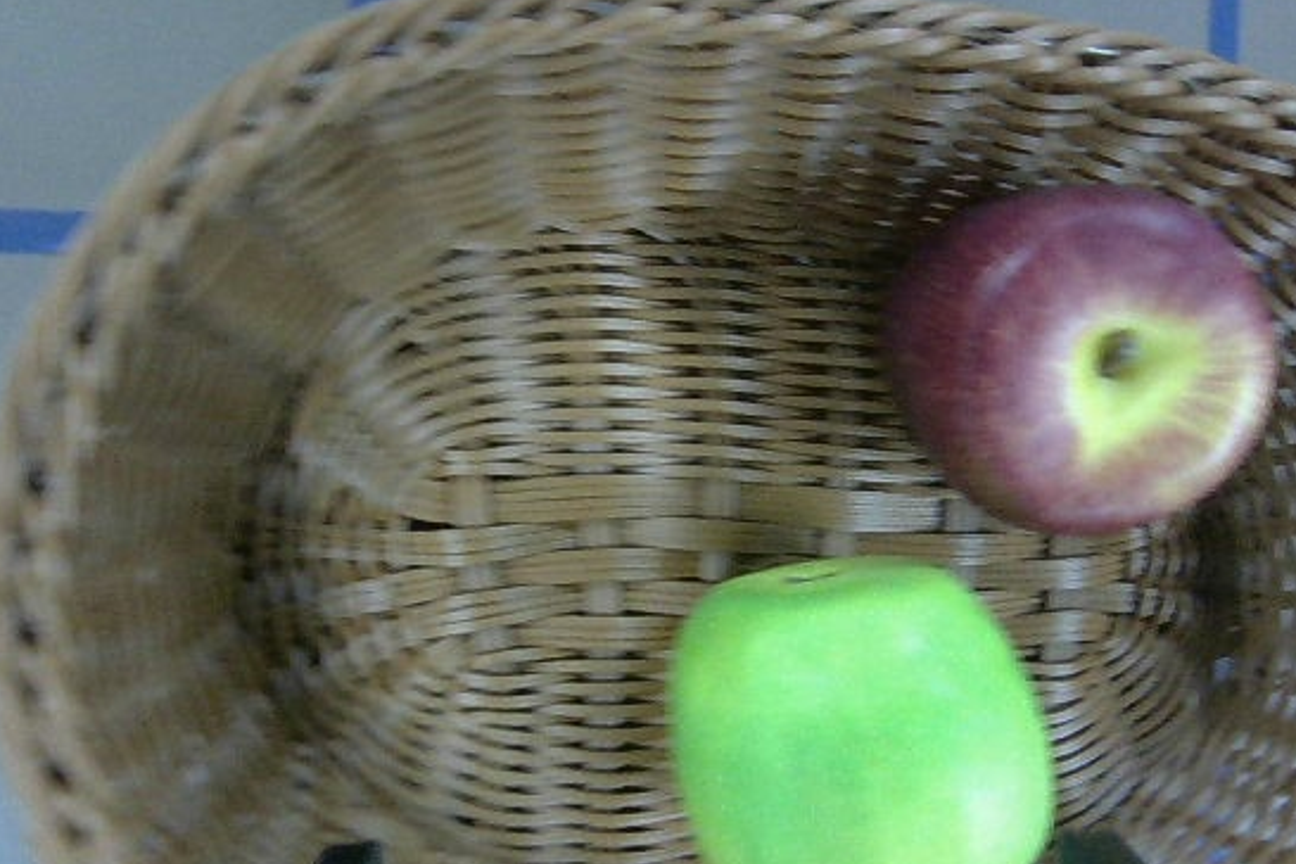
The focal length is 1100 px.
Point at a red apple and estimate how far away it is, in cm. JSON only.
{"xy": [1083, 331], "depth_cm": 22.6}
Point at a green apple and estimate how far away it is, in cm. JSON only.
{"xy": [860, 734], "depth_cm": 21.5}
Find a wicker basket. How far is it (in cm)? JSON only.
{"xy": [461, 350], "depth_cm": 26.4}
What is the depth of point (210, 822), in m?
0.226
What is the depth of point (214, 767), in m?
0.235
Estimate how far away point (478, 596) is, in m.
0.265
